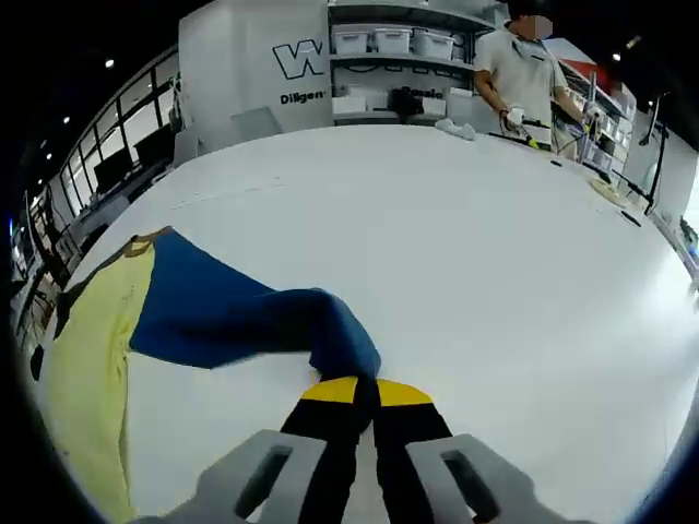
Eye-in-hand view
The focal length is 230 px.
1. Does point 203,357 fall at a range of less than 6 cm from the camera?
Nope.
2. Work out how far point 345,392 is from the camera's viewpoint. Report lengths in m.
About 0.087 m.
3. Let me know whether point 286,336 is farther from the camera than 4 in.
Yep.
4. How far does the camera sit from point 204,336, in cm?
About 15.4 cm.
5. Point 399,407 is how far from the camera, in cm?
About 7.6 cm.
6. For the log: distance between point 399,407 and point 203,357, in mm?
About 167 mm.
